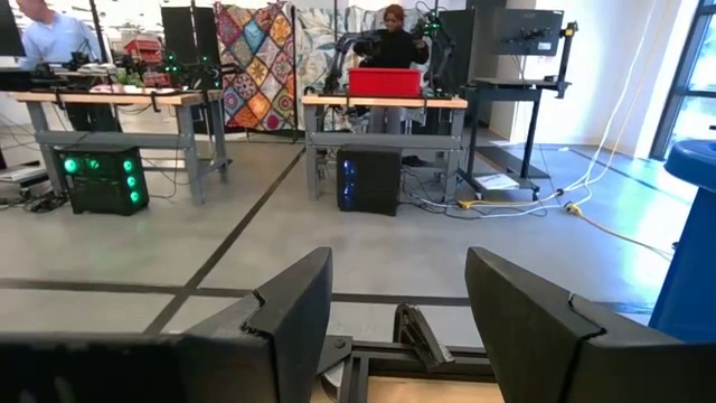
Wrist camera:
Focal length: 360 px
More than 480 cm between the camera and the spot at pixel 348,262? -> No
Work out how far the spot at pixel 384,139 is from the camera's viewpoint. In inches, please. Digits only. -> 113.1
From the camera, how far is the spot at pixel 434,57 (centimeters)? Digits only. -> 317.4
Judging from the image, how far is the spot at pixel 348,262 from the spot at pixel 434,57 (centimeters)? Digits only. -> 207.9
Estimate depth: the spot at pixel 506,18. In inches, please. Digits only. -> 107.3
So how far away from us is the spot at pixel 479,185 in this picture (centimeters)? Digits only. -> 312.1
